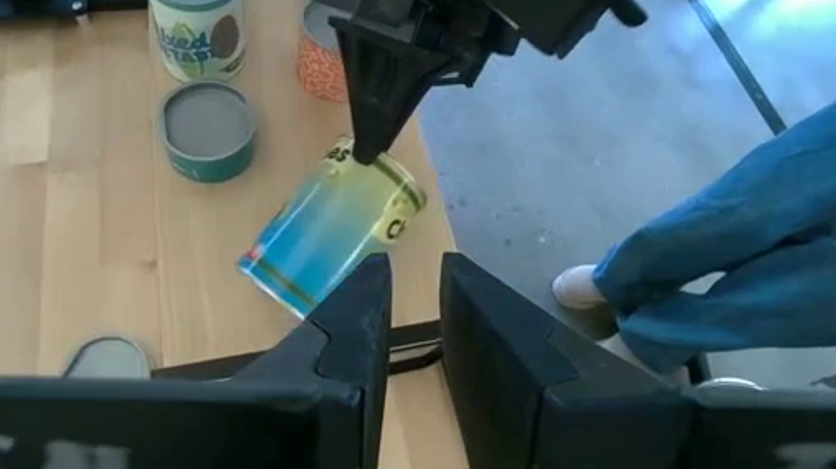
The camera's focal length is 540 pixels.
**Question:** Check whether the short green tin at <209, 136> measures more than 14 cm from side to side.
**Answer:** no

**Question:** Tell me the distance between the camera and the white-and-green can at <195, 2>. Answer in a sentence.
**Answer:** The estimated depth of the white-and-green can at <195, 2> from the camera is 33.5 cm.

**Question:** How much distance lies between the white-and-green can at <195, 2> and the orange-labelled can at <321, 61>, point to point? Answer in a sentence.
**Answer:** The distance of the white-and-green can at <195, 2> from the orange-labelled can at <321, 61> is about 9.4 cm.

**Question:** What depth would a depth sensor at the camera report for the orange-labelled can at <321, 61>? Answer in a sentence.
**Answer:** The orange-labelled can at <321, 61> appears at a camera distance of 38.4 cm.

